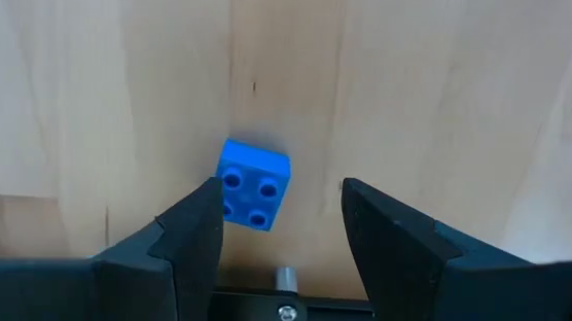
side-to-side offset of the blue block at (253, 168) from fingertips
0.9 cm to the left

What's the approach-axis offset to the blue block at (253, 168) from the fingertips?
2.8 cm

